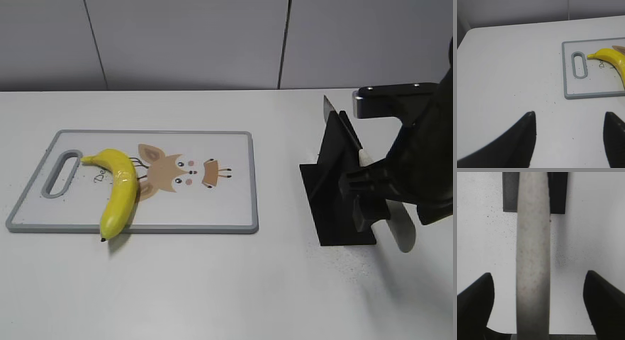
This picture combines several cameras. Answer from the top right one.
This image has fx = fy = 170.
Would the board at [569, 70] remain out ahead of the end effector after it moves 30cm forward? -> yes
